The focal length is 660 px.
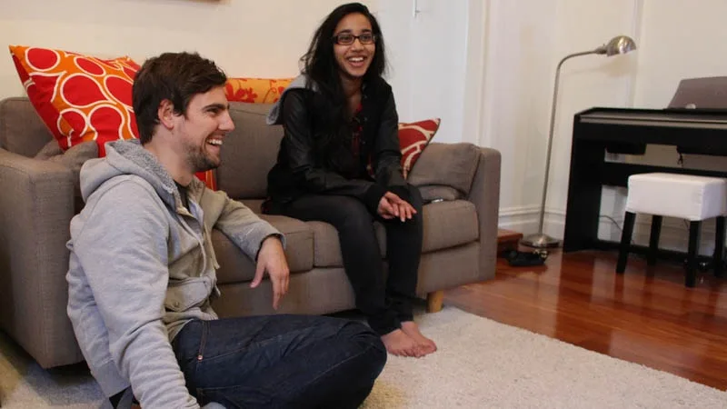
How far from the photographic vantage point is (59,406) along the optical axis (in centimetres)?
155

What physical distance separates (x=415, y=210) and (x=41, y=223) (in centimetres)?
108

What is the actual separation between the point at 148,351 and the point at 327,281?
0.96 meters

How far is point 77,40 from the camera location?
238cm

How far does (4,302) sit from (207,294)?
2.25ft

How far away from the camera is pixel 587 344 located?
7.00 feet

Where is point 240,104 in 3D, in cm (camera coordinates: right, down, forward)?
(-46, -38, 248)

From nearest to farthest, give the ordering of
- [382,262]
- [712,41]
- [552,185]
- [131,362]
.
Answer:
[131,362] < [382,262] < [712,41] < [552,185]

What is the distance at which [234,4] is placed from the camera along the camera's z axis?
9.02 feet

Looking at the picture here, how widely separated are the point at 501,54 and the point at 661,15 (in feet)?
2.91

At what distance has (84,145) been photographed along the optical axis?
65.0 inches

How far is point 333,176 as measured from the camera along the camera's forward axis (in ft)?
6.82

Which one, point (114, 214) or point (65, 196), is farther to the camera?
point (65, 196)

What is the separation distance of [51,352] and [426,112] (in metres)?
2.51

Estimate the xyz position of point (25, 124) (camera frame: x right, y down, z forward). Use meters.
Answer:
(-1.08, -0.25, 2.10)

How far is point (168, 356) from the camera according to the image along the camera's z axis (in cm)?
107

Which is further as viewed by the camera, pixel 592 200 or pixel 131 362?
pixel 592 200

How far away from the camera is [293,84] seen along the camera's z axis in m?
2.16

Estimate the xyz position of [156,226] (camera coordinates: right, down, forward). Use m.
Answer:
(-0.37, 0.04, 1.18)

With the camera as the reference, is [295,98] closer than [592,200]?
Yes

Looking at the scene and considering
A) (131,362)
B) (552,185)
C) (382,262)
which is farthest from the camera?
(552,185)

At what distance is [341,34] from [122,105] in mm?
729

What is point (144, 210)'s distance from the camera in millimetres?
1171
